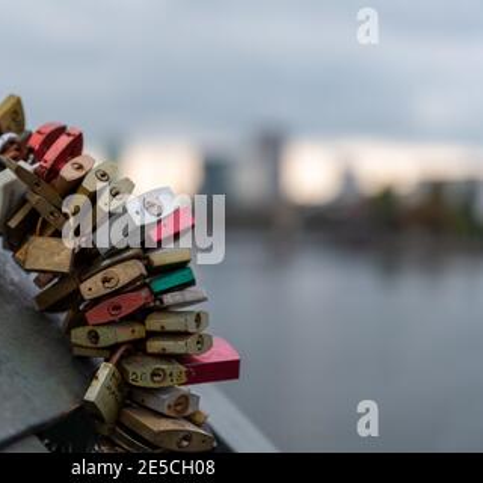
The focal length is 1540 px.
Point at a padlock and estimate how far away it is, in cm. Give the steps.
Location: (166, 430)
Endpoints: (119, 415), (213, 447)
Size in the image = √((213 − 119)² + (447 − 415)²) = 99 px
True size ≈ 4.8 cm
Depth = focal length × true size ÷ size in the image = 1540 × 4.8 ÷ 99 = 74.7 cm
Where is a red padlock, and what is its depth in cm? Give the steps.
Location: (119, 307)
Endpoints: (86, 319), (151, 293)
Size in the image = √((151 − 86)² + (319 − 293)²) = 70 px
True size ≈ 3.4 cm
Depth = focal length × true size ÷ size in the image = 1540 × 3.4 ÷ 70 = 74.8 cm
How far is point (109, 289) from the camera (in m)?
0.744
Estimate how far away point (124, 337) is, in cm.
75.1
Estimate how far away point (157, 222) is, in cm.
76.1
